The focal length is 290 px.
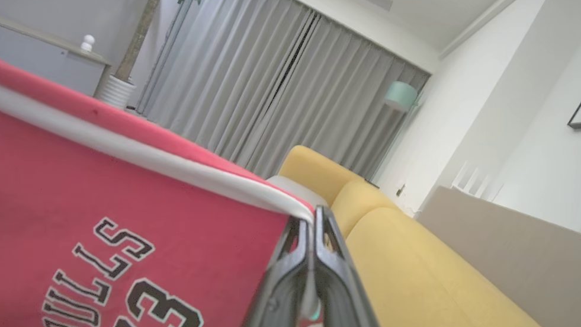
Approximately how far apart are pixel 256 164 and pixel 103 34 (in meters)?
1.892

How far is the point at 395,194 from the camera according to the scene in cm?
214.4

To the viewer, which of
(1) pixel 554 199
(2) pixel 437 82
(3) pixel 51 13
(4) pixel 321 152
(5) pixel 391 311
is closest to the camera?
(5) pixel 391 311

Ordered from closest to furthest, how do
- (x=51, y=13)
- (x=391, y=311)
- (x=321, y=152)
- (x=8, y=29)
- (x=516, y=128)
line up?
(x=391, y=311) < (x=516, y=128) < (x=8, y=29) < (x=51, y=13) < (x=321, y=152)

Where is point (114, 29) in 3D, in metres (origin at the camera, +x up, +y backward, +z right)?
(1.252, -2.934, -1.651)

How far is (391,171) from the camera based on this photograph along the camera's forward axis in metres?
2.635

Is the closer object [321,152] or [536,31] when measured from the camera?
[536,31]

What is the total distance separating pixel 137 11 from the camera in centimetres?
306.9

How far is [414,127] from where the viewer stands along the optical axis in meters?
2.746

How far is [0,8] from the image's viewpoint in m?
2.032

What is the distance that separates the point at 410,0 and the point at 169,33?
2625mm

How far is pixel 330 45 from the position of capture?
3.446m

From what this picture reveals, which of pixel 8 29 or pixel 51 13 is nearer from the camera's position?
pixel 8 29

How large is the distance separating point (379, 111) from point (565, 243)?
287.2 cm

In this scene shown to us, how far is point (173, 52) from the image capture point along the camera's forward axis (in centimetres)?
358.9

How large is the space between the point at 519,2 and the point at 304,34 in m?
2.122

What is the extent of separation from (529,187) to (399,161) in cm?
136.6

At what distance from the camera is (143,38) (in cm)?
303.5

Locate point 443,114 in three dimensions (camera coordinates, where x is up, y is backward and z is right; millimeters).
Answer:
(356, -2107, 1113)

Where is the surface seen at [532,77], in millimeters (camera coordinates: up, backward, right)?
(455, -1478, 1263)

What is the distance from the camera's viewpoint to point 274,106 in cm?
352.5

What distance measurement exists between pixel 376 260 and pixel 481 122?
111.1 centimetres

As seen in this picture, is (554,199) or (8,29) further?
(8,29)
